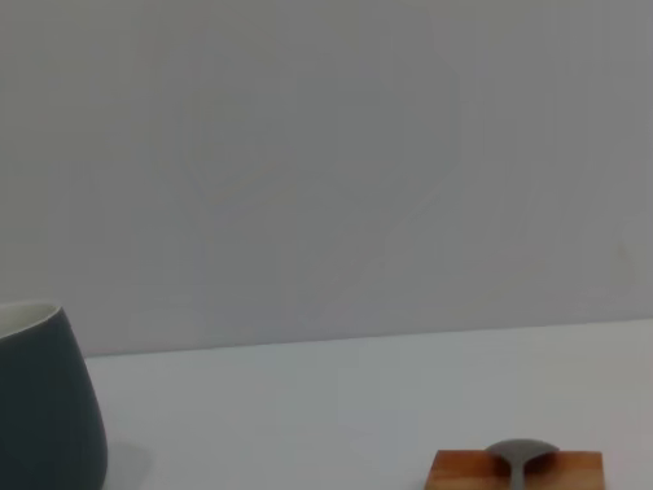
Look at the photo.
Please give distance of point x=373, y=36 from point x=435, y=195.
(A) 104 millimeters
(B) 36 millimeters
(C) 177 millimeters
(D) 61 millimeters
A
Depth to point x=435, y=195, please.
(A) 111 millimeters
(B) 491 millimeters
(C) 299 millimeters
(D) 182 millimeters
B
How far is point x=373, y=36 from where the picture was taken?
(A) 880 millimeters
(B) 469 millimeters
B
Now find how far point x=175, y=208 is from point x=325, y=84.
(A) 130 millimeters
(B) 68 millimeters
A
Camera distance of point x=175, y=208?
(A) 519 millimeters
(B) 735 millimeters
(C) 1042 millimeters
A
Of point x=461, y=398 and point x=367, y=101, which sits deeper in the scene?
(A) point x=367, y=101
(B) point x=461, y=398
A
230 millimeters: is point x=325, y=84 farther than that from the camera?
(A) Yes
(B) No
A
